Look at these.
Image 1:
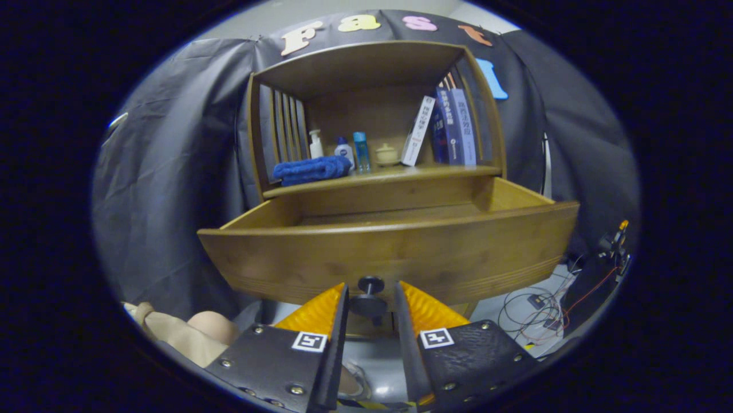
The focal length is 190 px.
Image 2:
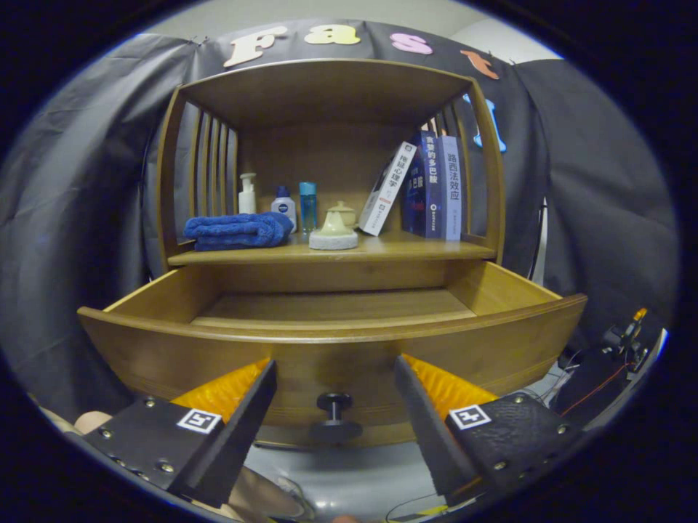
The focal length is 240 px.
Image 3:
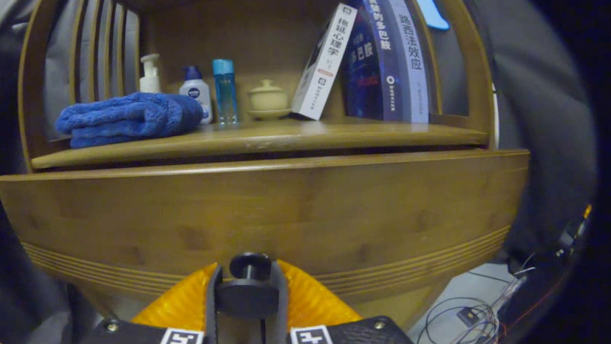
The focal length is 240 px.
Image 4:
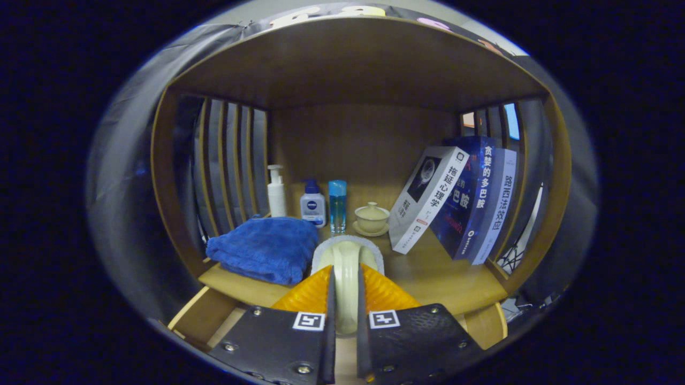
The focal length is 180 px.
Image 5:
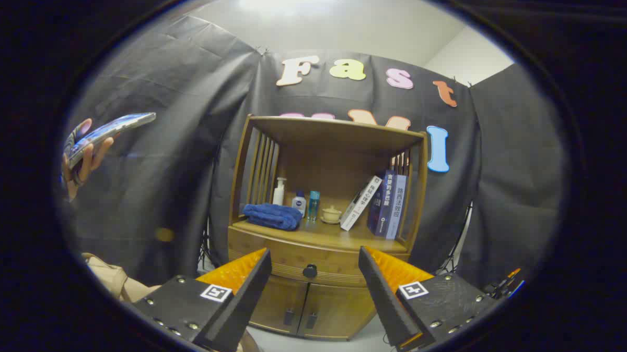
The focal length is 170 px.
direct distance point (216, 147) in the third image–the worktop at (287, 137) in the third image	6 centimetres
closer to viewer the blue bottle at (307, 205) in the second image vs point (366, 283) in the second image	point (366, 283) in the second image
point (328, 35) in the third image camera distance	33 centimetres
